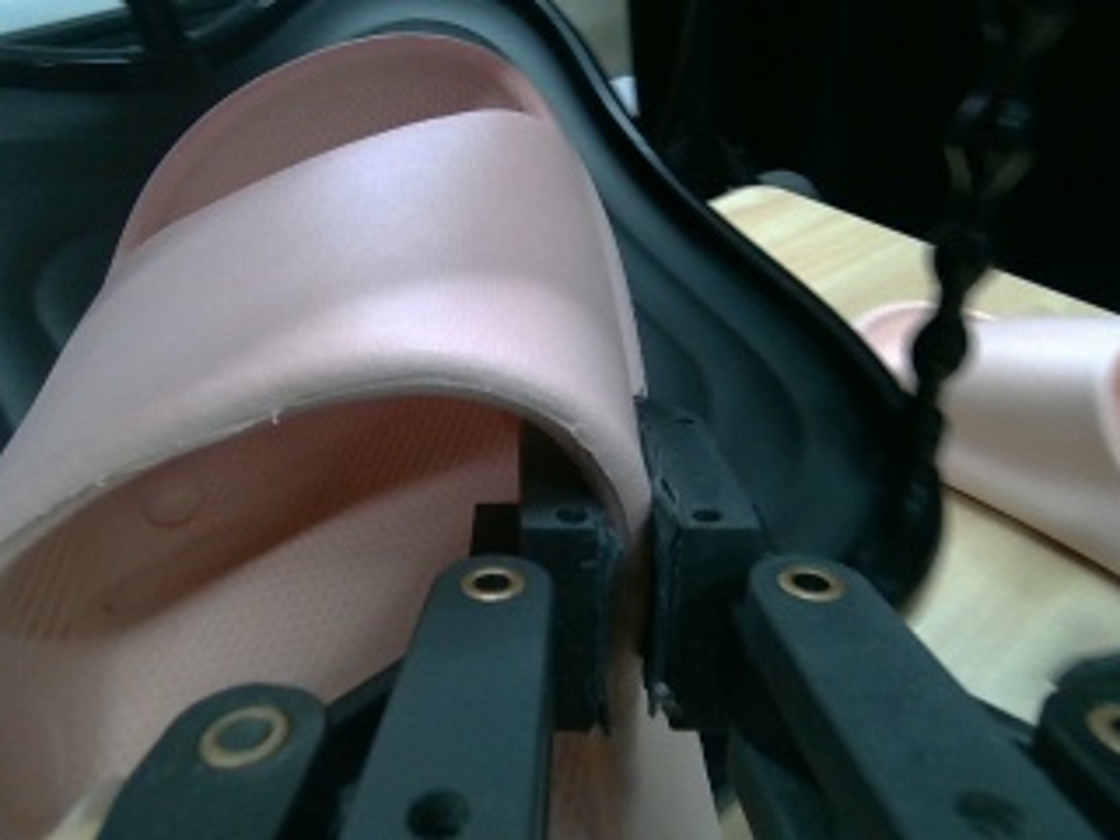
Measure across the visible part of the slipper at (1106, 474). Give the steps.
Real size ≈ 9.8 cm
Endpoints: (1103, 565), (1112, 320)
Apparent size = √((1112 − 1103)² + (565 − 320)²) = 245 px
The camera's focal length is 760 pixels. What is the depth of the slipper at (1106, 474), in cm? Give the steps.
Distance from the camera = focal length × real size ÷ apparent size = 760 × 9.8 ÷ 245 = 30.4 cm
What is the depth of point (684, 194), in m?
0.26
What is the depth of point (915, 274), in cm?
49.4
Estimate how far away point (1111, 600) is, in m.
0.30
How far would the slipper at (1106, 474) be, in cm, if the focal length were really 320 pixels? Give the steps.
Distance from the camera = focal length × real size ÷ apparent size = 320 × 9.8 ÷ 245 = 12.8 cm
